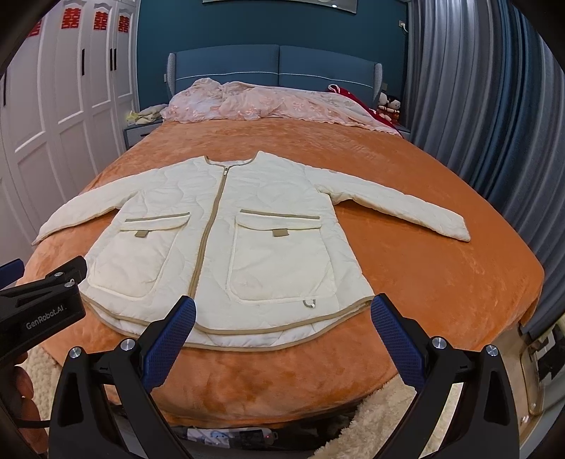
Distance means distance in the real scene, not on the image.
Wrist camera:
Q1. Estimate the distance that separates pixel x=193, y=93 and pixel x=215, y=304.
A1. 163.8 cm

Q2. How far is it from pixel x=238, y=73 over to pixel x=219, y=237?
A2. 176.8 cm

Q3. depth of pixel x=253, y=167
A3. 61.8 cm

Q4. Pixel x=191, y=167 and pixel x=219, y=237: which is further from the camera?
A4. Pixel x=191, y=167

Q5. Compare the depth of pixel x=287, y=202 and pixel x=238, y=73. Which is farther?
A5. Pixel x=238, y=73

